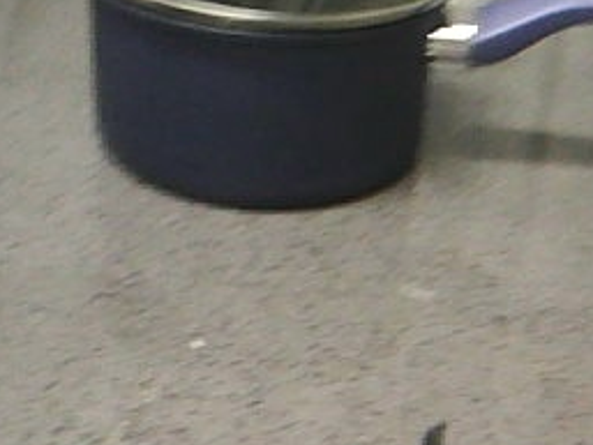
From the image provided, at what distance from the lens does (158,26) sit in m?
0.460

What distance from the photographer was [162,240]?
475 millimetres

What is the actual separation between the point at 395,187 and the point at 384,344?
0.410ft

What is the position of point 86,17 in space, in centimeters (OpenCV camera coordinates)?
(-12.3, -12.1, 69.2)

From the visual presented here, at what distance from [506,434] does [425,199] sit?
0.534 feet

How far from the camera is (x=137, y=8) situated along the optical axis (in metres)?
0.462

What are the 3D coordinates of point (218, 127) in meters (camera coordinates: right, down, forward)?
(-0.032, -0.039, 0.477)

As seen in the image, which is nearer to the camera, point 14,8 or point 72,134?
point 72,134

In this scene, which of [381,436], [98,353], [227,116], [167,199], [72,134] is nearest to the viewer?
[381,436]

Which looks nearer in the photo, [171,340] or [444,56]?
[171,340]

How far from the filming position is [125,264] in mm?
460

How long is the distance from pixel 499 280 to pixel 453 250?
0.093 feet

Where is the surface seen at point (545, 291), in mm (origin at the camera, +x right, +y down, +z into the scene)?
(101, 28, 454)

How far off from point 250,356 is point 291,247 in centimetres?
7.7

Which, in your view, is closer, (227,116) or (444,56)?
(227,116)

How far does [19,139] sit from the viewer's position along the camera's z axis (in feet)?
1.807

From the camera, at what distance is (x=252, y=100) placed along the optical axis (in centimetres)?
46.7

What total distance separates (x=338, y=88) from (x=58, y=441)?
18.7 centimetres

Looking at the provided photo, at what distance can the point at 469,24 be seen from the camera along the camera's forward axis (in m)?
0.513

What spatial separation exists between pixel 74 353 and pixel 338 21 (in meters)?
0.164

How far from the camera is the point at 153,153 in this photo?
0.499m

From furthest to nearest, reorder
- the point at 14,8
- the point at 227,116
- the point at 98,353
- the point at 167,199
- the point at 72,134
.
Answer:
the point at 14,8, the point at 72,134, the point at 167,199, the point at 227,116, the point at 98,353

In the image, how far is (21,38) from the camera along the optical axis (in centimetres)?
65.9
